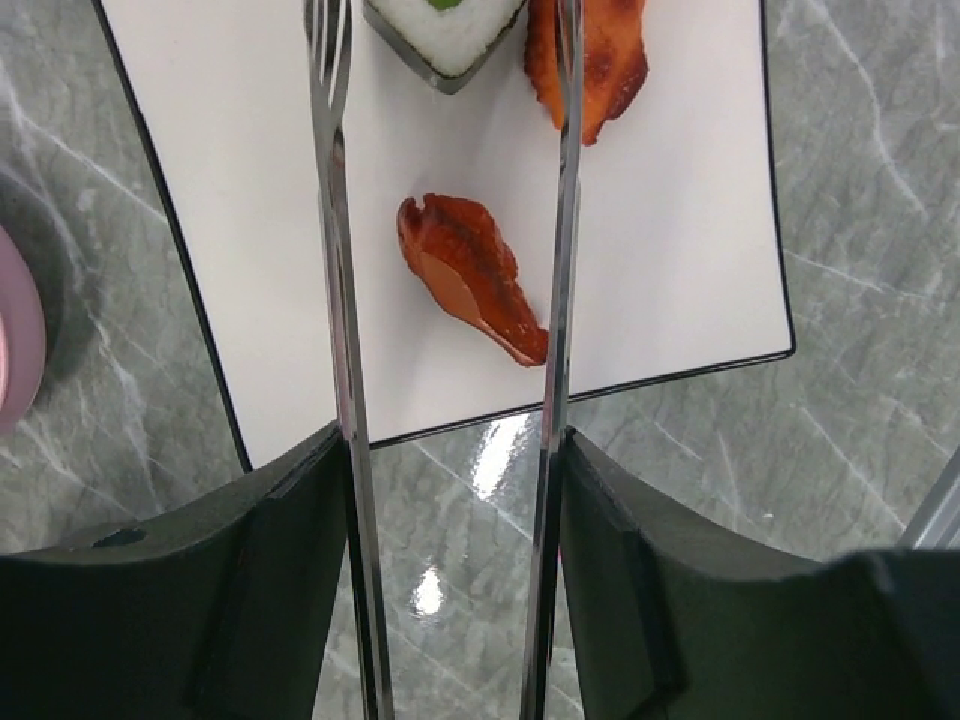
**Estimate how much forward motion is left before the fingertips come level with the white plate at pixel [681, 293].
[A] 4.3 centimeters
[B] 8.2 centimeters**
B

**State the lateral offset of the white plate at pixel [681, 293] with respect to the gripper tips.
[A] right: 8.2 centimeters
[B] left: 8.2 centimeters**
A

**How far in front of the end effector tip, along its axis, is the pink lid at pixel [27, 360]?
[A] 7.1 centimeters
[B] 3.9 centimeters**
B

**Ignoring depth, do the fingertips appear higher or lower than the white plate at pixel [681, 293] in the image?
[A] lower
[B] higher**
A

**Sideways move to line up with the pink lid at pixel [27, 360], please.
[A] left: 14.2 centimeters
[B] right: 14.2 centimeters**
A

